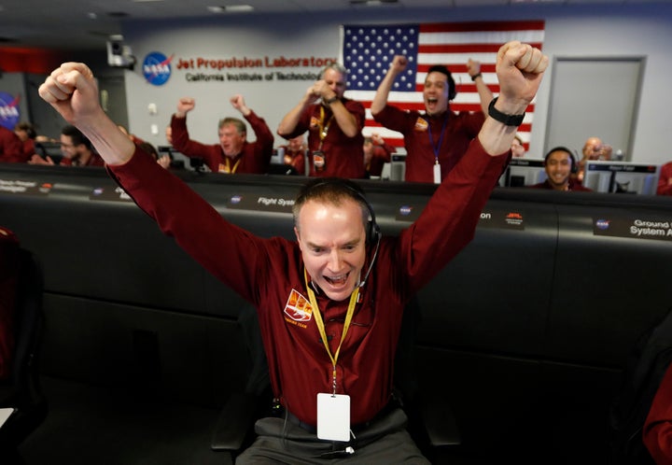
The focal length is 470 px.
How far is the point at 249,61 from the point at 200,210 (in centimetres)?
660

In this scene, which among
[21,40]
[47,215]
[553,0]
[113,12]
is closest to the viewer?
[47,215]

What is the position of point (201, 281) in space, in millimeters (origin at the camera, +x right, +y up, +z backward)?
(-584, -212, -2018)

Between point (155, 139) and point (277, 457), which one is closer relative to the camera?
point (277, 457)

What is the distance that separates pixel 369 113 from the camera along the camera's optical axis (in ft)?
21.7

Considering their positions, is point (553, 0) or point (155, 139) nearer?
point (553, 0)

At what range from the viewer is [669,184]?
9.39 ft

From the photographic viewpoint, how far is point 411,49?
6383mm

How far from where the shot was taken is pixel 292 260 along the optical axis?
1.29m

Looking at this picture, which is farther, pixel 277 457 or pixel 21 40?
pixel 21 40

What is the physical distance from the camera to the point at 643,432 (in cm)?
104

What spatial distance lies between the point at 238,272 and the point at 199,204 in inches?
8.1

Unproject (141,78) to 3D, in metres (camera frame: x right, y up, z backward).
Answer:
(-3.24, 2.56, -7.77)

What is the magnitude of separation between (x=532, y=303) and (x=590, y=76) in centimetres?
555

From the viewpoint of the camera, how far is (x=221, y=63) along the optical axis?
23.8ft

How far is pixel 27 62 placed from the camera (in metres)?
12.6

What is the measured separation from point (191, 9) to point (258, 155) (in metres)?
4.47

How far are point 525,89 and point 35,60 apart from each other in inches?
599

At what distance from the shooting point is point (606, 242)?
5.09ft

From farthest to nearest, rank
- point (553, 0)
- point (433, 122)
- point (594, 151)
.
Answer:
point (553, 0), point (594, 151), point (433, 122)

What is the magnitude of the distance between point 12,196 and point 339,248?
1939 millimetres

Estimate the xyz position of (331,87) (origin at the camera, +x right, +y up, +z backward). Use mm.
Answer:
(-25, 881, -2828)

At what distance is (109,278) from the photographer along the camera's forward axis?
2166 millimetres
